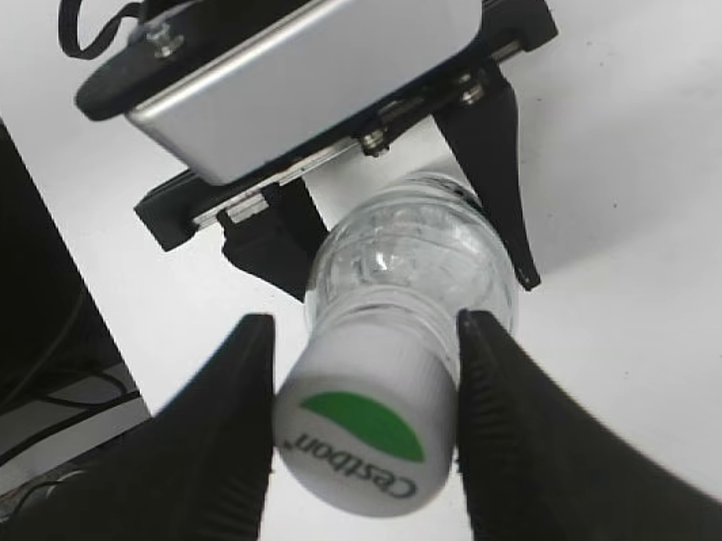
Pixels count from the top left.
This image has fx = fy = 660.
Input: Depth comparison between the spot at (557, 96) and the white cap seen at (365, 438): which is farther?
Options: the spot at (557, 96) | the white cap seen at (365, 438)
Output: the spot at (557, 96)
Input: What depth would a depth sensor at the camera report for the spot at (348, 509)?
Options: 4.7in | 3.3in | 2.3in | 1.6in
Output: 4.7in
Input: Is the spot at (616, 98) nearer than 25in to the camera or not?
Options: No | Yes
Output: Yes
